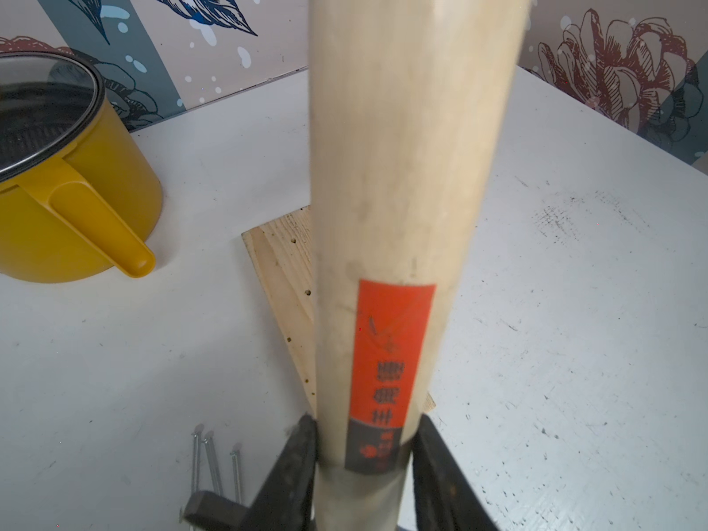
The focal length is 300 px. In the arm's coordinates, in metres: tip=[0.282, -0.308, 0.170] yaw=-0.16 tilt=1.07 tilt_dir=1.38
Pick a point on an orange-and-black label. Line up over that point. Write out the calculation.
Orange-and-black label: at (392, 363)
Where the gripper would land: (363, 428)
Gap right in the image: about 0.005 m
Gap up in the image: about 0.007 m
Image right, in the arm's axes = (cos(yaw), sin(yaw)) = (cos(-0.16), sin(-0.16)) = (0.987, -0.159)
Image up, in the arm's axes = (-sin(yaw), cos(yaw)) = (0.159, 0.987)
Move = gap right * image right + gap up * image up = 0.005 * (0.987, -0.159) + 0.007 * (0.159, 0.987) = (0.006, 0.006) m
Target = tip + move = (0.282, -0.308) + (0.006, 0.006) = (0.288, -0.302) m
Length of the move = sqrt(0.006^2 + 0.006^2) = 0.008 m
Lined up before moving (within 0.02 m)? 0.008 < 0.02, so yes
